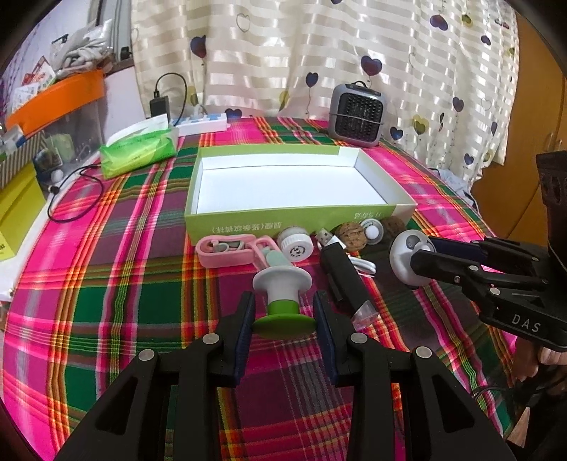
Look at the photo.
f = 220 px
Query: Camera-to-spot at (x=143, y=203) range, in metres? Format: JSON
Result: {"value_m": 0.227}
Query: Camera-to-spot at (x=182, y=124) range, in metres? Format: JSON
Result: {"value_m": 0.385}
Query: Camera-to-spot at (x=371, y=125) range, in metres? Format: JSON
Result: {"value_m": 0.385}
